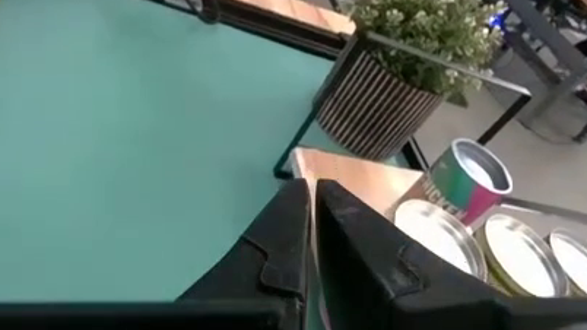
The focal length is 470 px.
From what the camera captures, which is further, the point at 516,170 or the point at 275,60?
the point at 516,170

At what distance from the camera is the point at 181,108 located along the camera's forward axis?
1.587 ft

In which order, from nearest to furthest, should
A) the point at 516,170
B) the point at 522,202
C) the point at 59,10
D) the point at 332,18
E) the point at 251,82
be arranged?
the point at 59,10
the point at 251,82
the point at 332,18
the point at 522,202
the point at 516,170

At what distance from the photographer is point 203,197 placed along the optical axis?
0.422 m

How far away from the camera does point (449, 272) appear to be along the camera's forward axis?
68 millimetres

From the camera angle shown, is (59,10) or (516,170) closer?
(59,10)

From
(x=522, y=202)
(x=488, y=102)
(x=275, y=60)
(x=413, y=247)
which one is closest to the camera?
(x=413, y=247)

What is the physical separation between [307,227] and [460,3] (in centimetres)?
45.4

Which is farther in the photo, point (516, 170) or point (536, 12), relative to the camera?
point (536, 12)

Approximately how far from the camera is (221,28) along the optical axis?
621 millimetres

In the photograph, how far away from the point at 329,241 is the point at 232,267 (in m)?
0.026

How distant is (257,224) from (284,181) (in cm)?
40.2

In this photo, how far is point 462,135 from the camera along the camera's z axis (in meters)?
2.445

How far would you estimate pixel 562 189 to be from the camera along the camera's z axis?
247.5 cm

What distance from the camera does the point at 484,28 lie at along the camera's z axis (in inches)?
18.72

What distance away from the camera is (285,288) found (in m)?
0.063

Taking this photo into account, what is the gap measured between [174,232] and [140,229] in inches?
1.06

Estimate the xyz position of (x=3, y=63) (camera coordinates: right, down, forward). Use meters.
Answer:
(-0.261, -0.091, 0.411)

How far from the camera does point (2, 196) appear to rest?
0.332 meters

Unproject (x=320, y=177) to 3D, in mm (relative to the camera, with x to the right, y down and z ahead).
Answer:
(25, 11, 449)

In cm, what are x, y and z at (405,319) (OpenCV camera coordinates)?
(1.3, 1.8, 5.7)

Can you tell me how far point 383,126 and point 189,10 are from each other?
0.954 ft

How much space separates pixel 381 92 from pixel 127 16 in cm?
30.8
